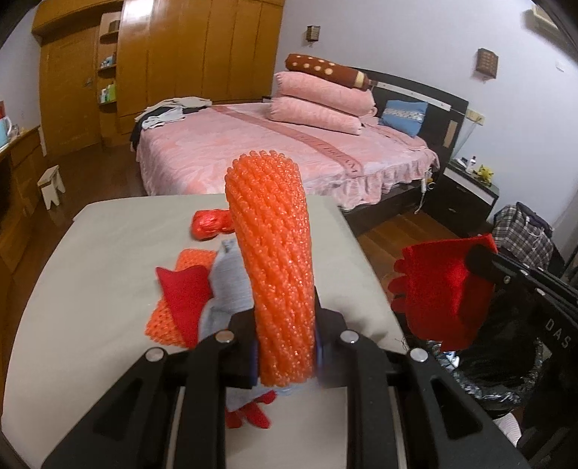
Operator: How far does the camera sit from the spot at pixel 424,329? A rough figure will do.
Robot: ~14 centimeters
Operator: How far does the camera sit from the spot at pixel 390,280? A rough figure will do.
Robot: ~104 centimeters
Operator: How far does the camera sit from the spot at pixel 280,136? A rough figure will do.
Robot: ~106 centimeters
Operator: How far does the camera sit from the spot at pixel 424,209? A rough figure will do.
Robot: ~168 centimeters
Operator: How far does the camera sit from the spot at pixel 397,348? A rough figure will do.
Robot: ~25 centimeters
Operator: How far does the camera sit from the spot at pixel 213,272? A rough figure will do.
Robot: ~25 centimeters
